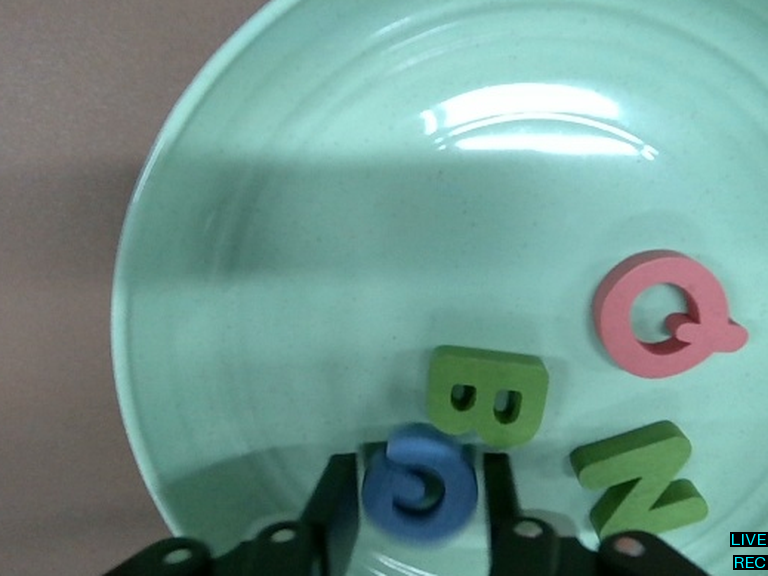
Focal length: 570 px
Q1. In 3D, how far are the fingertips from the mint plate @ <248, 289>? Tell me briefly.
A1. Distance from the fingertips to the mint plate @ <248, 289>: 73 millimeters.

